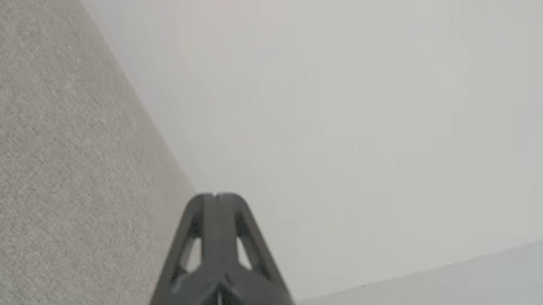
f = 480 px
Input: quick check: the point at [428, 165] or the point at [58, 257] closer to cam?
Output: The point at [58, 257].
Input: Would you say the point at [413, 81] is behind the point at [47, 137], depth-wise, from the camera's view?
Output: Yes.
Input: Give me the range from the camera to the point at [358, 197]. Use centimeters. Round it.
Output: Around 72 cm.
Input: Would you say the point at [439, 138] sits under 30 cm away from the camera?
Output: No.
Input: the camera and the point at [497, 16] less than 110 cm apart?
Output: Yes.
